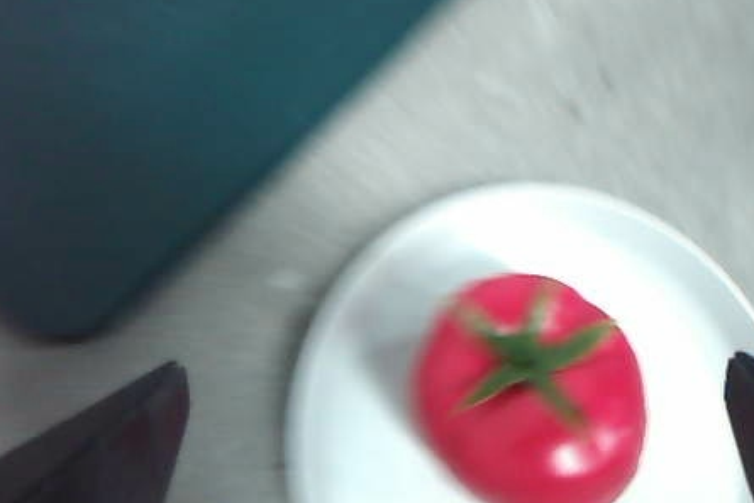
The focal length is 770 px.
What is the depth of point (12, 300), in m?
0.282
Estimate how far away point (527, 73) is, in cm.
35.3
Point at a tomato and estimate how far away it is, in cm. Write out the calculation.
Position in the image: (527, 383)
Edges: (433, 323), (634, 474)
Apparent size = sqrt((634 - 433)^2 + (474 - 323)^2) = 251 px
Actual size: about 8.1 cm
Distance from the camera = focal length * actual size / apparent size = 770 * 8.1 / 251 = 24.8 cm
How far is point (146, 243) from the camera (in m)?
0.296
